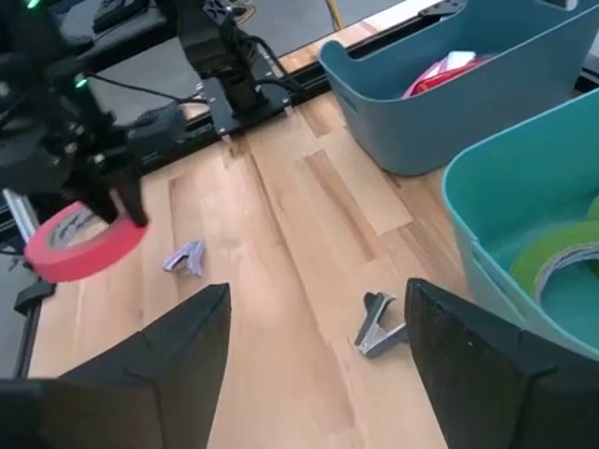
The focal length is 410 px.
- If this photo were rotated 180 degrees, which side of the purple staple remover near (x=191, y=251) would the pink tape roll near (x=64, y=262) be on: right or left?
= right
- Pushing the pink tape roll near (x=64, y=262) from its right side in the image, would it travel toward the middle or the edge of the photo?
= the edge
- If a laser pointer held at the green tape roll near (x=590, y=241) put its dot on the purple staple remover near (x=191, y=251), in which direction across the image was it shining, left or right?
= left
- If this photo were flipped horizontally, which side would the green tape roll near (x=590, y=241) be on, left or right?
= left
